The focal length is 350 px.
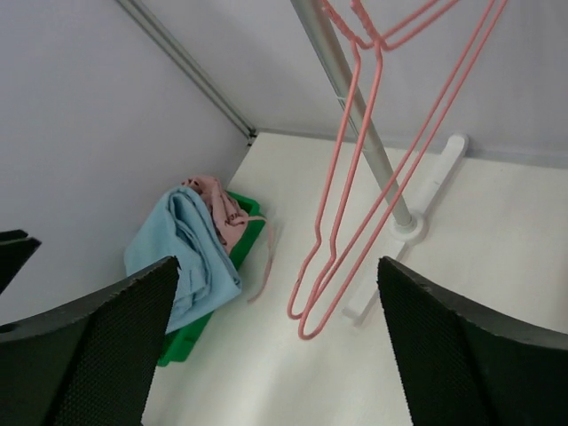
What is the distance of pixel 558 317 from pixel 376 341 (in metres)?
0.233

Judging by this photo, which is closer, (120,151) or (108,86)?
(108,86)

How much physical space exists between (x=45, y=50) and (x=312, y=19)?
1.959ft

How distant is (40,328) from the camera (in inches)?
2.91

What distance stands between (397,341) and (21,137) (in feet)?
2.422

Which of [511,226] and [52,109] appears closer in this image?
[511,226]

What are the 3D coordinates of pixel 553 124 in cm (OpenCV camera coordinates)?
(37.5, -12.7, 47.8)

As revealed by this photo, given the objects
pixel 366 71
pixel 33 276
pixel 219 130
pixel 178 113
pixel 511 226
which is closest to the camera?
pixel 511 226

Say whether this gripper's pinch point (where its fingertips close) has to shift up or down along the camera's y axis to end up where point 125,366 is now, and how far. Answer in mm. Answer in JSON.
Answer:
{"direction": "down", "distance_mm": 24}

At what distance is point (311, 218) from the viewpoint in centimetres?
70.2

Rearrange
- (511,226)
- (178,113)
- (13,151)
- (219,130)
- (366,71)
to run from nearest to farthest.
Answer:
(511,226)
(366,71)
(13,151)
(178,113)
(219,130)

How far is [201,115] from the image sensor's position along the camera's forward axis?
0.875 m

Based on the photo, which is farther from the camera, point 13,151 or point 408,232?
point 13,151

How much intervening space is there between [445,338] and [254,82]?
74.5 cm

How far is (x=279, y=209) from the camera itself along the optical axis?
0.760 meters

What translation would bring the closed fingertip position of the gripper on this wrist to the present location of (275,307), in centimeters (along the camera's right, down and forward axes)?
(-1.2, 15.0, 49.9)

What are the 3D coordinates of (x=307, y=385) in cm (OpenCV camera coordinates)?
(3.8, 26.9, 54.9)

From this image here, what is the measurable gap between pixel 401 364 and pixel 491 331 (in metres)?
0.054

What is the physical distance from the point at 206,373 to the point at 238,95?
62.1 centimetres

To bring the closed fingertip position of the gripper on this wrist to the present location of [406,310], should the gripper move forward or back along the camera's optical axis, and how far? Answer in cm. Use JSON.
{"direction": "back", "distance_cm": 3.1}

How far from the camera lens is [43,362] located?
2.62 inches

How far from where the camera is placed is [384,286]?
0.469 ft

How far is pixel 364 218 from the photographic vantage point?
2.083ft

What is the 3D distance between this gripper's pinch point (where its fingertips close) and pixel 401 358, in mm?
61

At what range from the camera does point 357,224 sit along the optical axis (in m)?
0.640

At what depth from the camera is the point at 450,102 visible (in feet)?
1.690

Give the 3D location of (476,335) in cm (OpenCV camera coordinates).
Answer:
(4.3, 2.7, 7.6)
